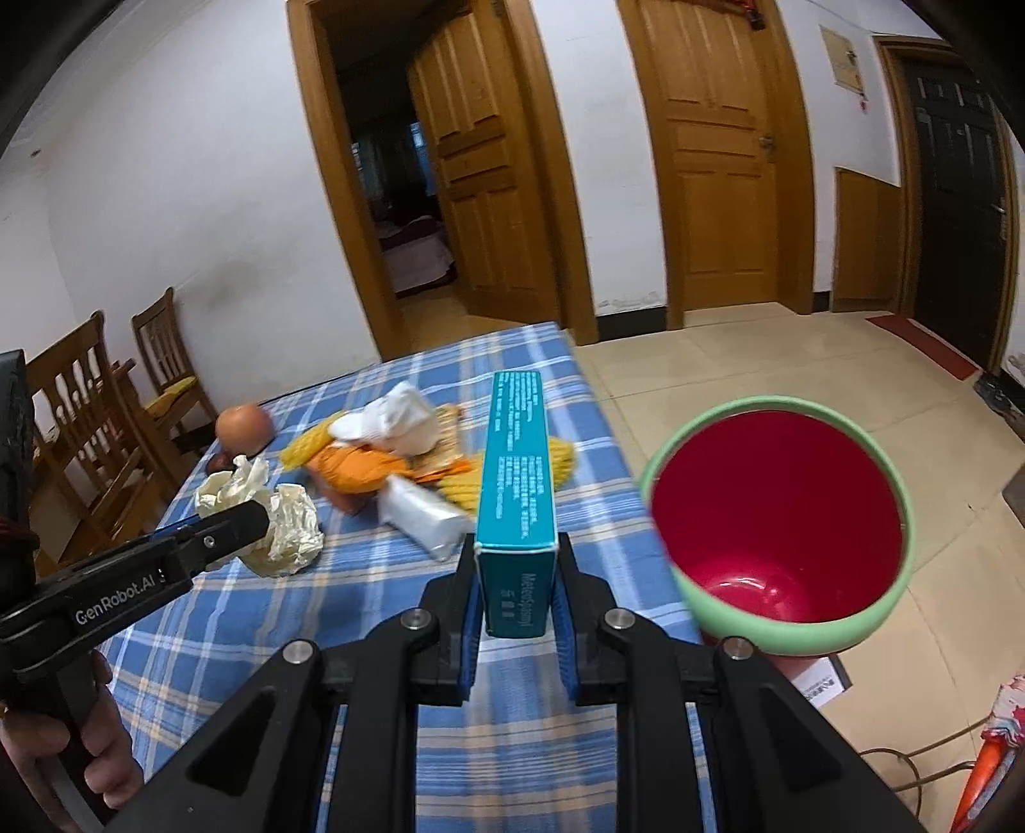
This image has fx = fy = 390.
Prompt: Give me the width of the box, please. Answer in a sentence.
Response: A gripper closing on the box needs an opening of about 19 mm.

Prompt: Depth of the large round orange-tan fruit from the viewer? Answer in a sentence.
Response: By my estimate, the large round orange-tan fruit is 393 mm from the camera.

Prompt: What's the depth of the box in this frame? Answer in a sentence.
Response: The box lies at roughly 91 mm from the camera.

